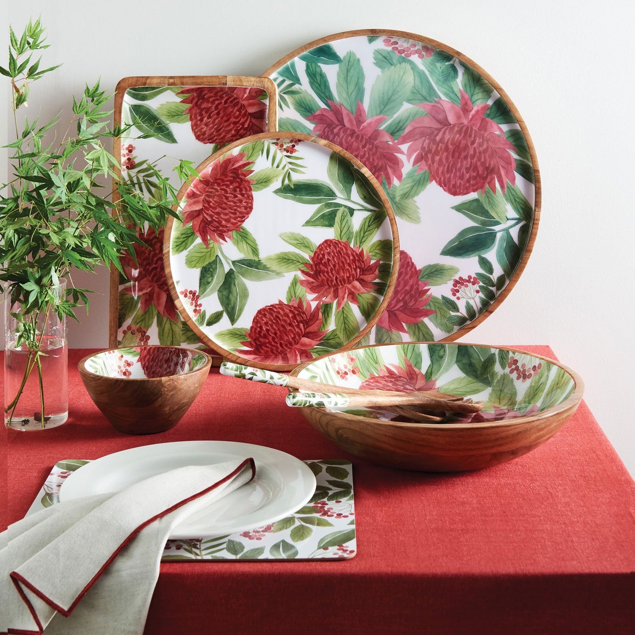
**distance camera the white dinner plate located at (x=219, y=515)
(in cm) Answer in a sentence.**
The white dinner plate located at (x=219, y=515) appears at a camera distance of 97.9 cm.

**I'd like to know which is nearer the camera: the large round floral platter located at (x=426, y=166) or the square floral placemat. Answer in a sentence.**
Between the large round floral platter located at (x=426, y=166) and the square floral placemat, the one closer to the camera is the square floral placemat.

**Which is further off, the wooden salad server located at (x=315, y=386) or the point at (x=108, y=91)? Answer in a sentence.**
When the wooden salad server located at (x=315, y=386) and the point at (x=108, y=91) are compared by camera distance, the farther is the point at (x=108, y=91).

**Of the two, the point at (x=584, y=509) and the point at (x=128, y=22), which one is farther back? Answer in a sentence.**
Of the two, the point at (x=584, y=509) and the point at (x=128, y=22), the farther is the point at (x=128, y=22).

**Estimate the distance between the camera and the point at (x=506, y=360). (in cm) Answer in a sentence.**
The distance between the lens and the point at (x=506, y=360) is 127.1 cm.

